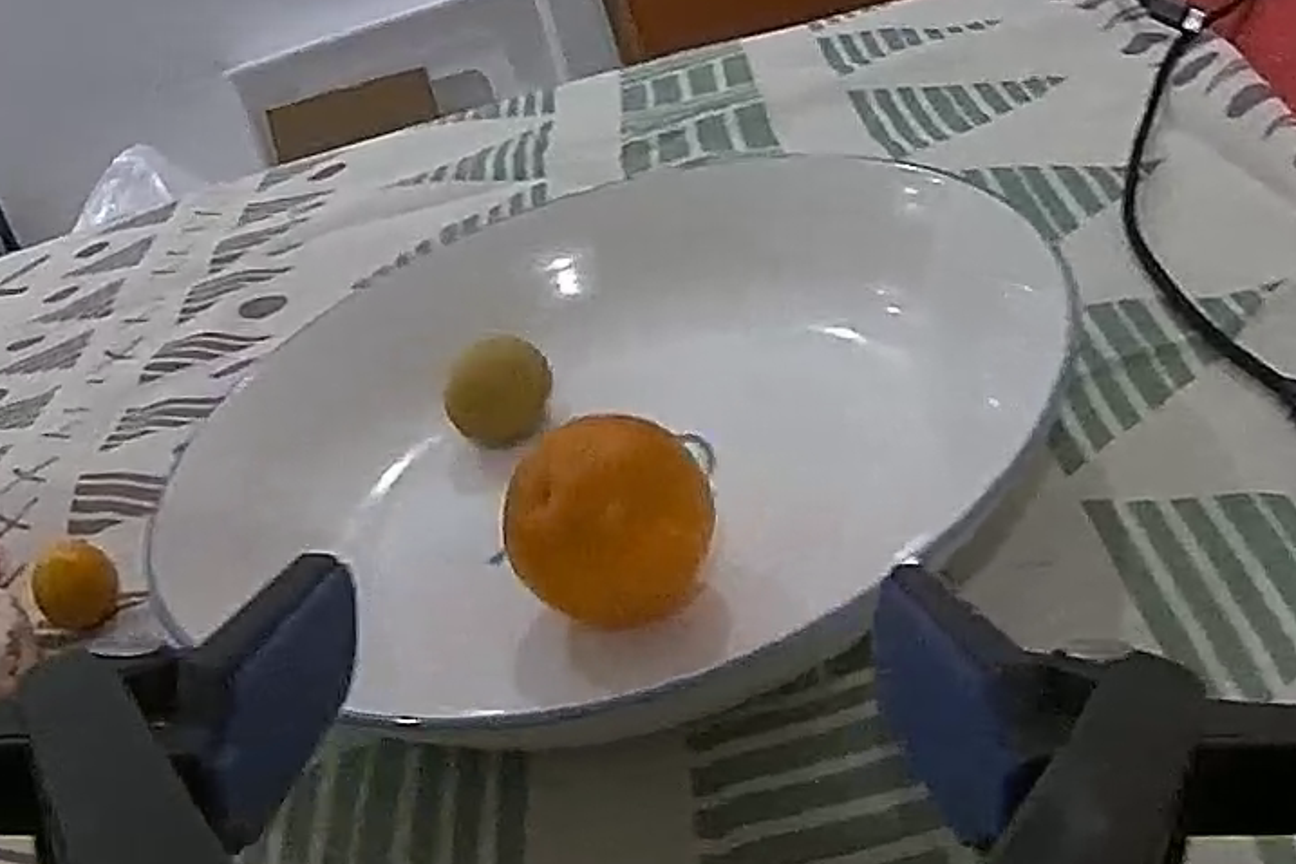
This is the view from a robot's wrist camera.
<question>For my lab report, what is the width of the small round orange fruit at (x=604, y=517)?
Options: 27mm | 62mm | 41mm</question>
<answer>41mm</answer>
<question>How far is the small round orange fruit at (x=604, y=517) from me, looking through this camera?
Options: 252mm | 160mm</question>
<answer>252mm</answer>
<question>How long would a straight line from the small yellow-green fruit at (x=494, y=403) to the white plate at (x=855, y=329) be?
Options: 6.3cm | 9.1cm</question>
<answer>9.1cm</answer>
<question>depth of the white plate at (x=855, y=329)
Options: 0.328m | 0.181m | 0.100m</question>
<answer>0.328m</answer>
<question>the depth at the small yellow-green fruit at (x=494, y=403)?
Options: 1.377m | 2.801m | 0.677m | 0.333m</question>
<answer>0.333m</answer>
